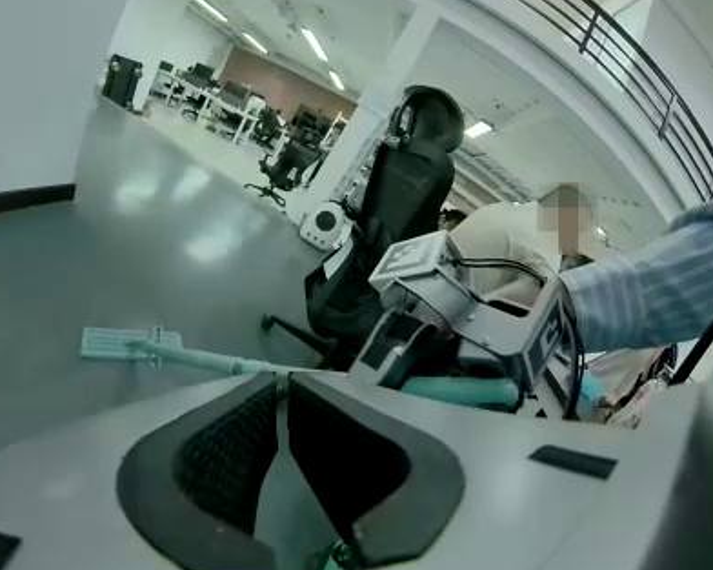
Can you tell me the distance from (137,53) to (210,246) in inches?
160.11

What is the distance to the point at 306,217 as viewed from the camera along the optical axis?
8.154 feet

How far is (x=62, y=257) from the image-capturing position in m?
0.726

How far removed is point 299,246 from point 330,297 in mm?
1562

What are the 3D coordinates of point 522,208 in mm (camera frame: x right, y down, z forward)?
(631, -259, 985)

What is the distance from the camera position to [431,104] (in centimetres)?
73.2

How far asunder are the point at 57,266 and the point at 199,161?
269.9 cm

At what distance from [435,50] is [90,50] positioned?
11.456ft

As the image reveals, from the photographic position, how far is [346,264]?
985 millimetres

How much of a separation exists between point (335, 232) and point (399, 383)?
236.4 cm

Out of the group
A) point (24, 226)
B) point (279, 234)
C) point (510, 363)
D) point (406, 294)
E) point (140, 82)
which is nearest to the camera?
point (510, 363)

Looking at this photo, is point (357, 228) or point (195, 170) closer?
point (357, 228)

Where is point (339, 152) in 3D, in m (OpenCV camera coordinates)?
(-0.118, -1.245, 2.419)

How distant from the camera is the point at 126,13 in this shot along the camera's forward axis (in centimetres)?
177.9

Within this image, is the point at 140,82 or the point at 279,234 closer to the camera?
the point at 279,234

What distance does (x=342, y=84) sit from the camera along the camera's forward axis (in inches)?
200.16

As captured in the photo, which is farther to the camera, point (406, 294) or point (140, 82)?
point (140, 82)

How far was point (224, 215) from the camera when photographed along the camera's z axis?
2.033 meters

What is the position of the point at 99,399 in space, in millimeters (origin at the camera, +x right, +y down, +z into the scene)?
(-723, 386, 571)

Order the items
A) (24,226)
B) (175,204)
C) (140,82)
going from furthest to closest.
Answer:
1. (140,82)
2. (175,204)
3. (24,226)

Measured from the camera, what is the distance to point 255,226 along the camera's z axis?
2229 millimetres

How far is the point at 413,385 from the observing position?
21.9 cm

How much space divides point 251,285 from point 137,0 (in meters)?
4.609
